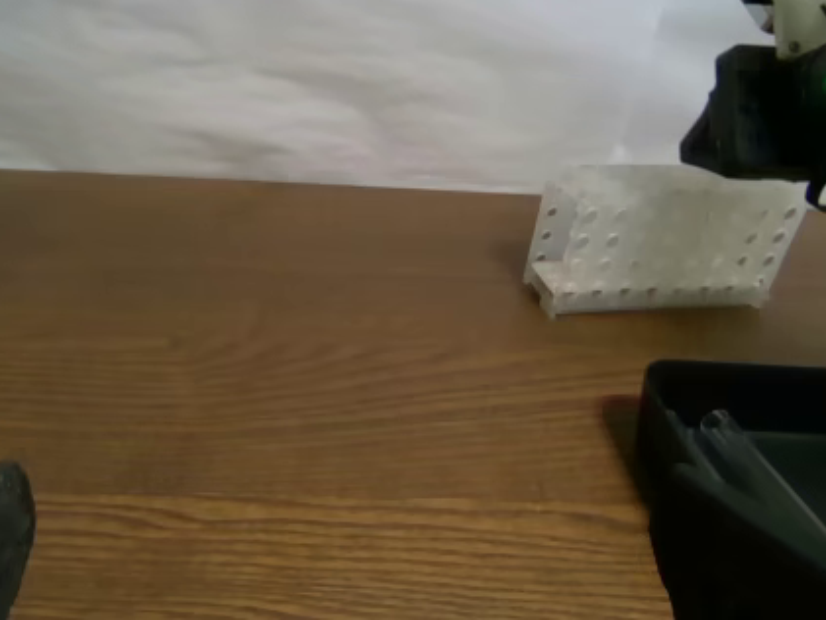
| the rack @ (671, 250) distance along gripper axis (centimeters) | 34.2 |
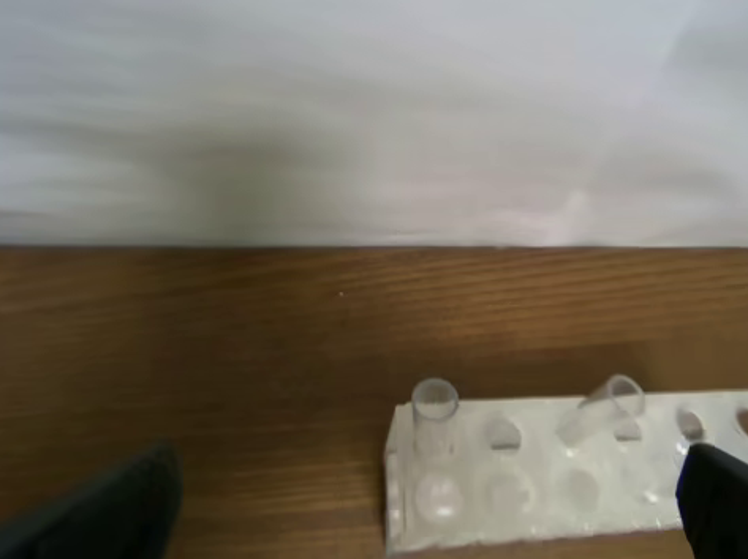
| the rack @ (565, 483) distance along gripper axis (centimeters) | 8.2 |
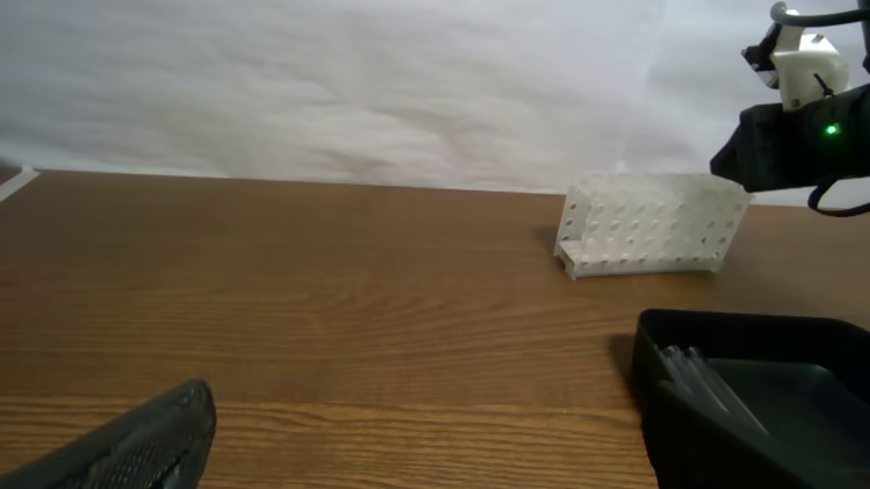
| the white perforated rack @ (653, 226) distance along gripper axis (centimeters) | 34.1 |
